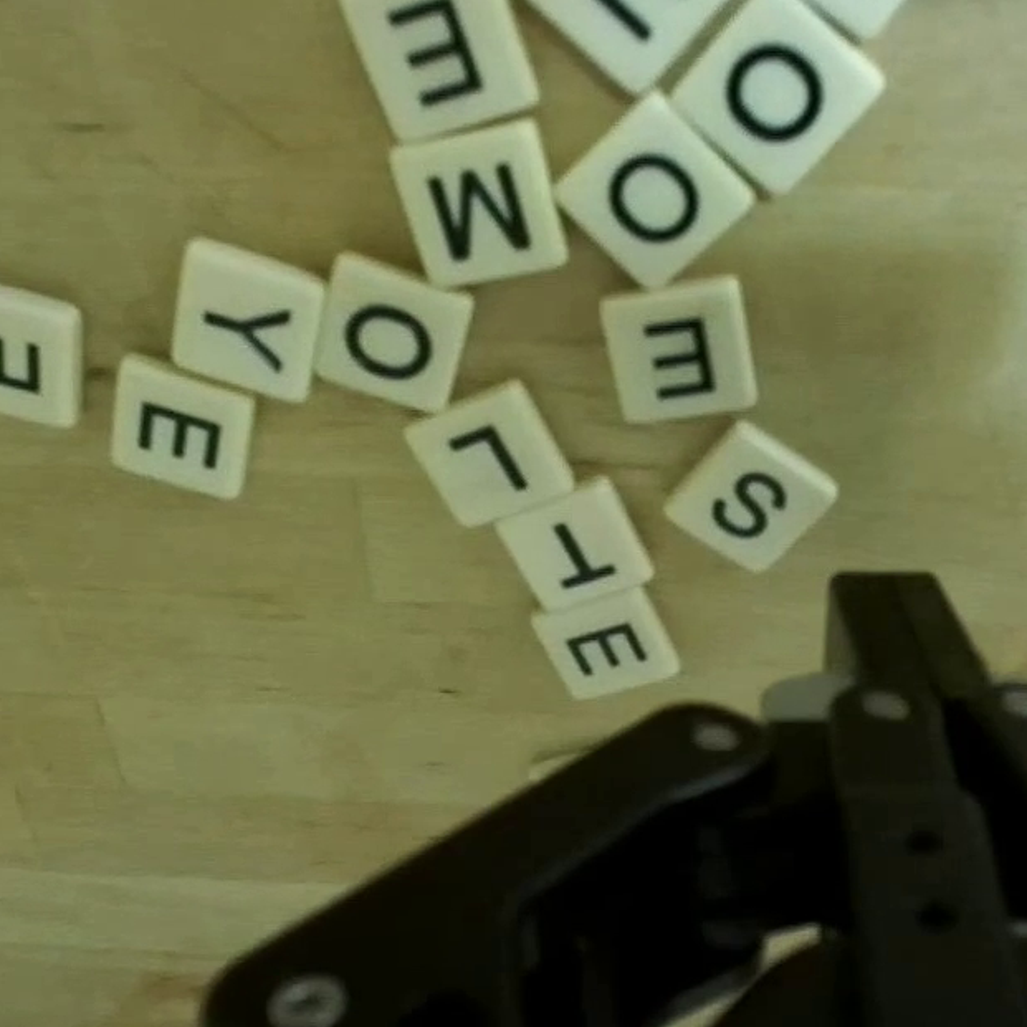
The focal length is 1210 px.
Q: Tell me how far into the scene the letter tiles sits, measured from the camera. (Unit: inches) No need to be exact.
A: 6 inches
